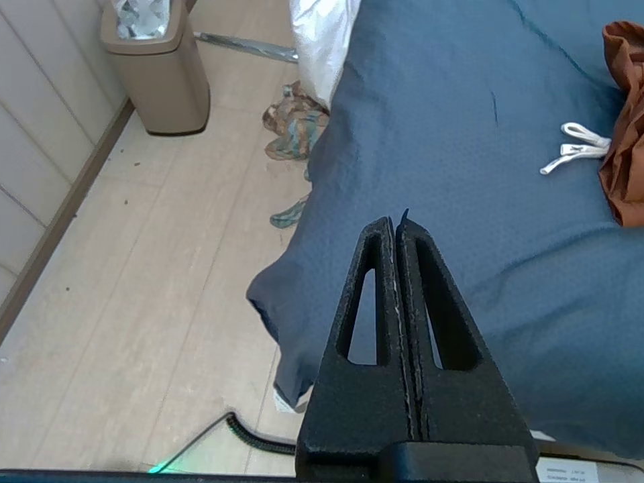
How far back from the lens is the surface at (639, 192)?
40.9cm.
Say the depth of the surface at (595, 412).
43.1cm.
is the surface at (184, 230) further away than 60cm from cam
Yep.
